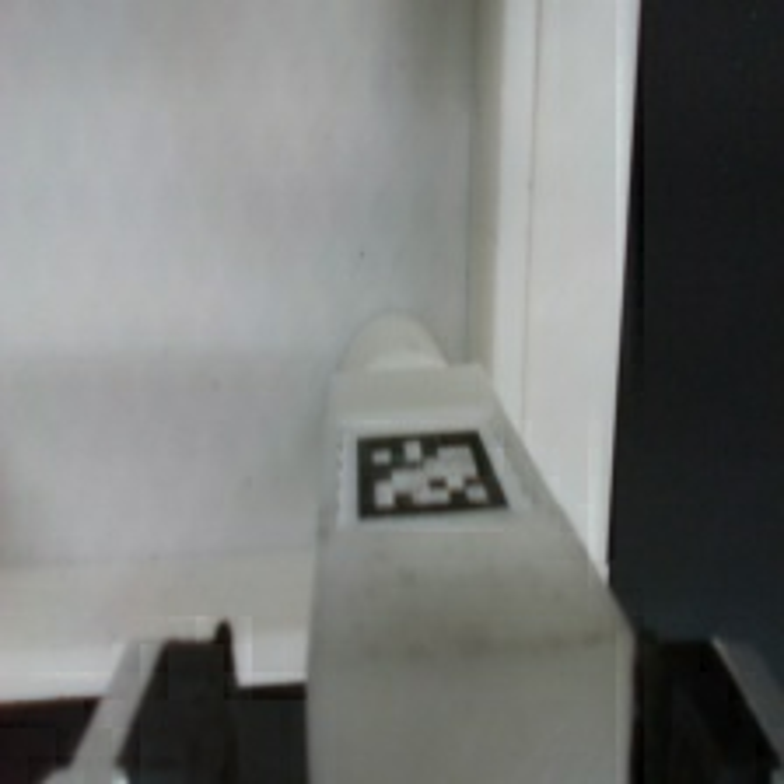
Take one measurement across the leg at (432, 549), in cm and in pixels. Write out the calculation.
Actual size ~ 3.2 cm
Edge pixels: (320, 549), (582, 549)
Size in the image = 582 - 320 = 262 px
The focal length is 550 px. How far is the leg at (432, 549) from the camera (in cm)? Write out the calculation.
Depth = focal length * actual size / size in the image = 550 * 3.2 / 262 = 6.7 cm
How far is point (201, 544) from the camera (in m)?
0.14
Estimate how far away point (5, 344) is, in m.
0.13
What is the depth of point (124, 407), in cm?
13.7
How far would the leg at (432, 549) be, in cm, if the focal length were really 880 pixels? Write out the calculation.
Depth = focal length * actual size / size in the image = 880 * 3.2 / 262 = 10.7 cm
